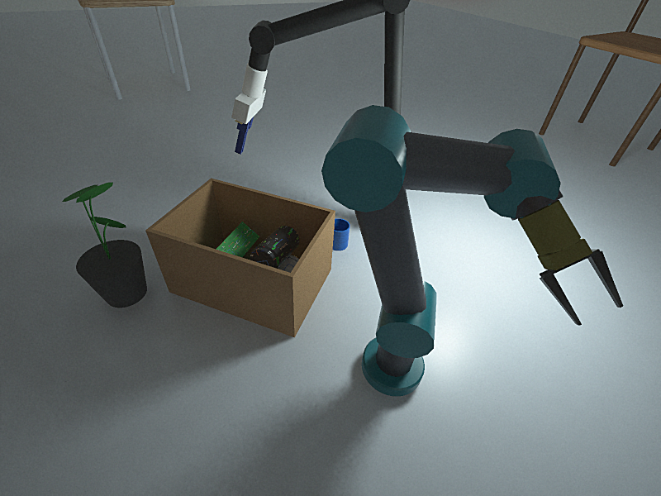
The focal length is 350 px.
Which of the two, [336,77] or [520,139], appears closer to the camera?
[520,139]

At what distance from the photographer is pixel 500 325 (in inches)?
37.25

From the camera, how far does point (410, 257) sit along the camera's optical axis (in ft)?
1.89

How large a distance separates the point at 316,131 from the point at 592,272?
51.85 inches

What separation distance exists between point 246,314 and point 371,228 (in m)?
0.50

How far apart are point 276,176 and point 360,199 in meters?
1.03

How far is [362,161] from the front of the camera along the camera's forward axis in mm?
450

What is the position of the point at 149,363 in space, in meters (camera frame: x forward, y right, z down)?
(0.816, -0.419, 0.266)

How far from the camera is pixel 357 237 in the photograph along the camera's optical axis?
1189mm

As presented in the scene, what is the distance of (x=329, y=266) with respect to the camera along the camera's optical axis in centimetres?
103.5

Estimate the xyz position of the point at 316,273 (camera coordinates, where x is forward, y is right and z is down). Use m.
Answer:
(0.912, -0.037, 0.065)

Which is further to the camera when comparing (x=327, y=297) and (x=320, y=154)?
(x=320, y=154)

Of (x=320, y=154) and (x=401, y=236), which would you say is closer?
(x=401, y=236)

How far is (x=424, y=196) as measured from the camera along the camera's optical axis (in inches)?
55.08

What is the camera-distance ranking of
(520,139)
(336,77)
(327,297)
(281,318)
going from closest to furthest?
(520,139)
(281,318)
(327,297)
(336,77)

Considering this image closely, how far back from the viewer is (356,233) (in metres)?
1.21

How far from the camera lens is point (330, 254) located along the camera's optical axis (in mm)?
1011

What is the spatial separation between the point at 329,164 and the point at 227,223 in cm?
70.5

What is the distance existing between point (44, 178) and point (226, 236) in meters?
0.83

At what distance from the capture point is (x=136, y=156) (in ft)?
4.99

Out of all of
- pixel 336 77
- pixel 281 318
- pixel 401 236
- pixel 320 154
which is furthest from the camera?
pixel 336 77

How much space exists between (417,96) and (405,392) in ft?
6.63

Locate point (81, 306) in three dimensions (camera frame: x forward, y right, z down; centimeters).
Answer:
(92.5, -65.3, 15.3)
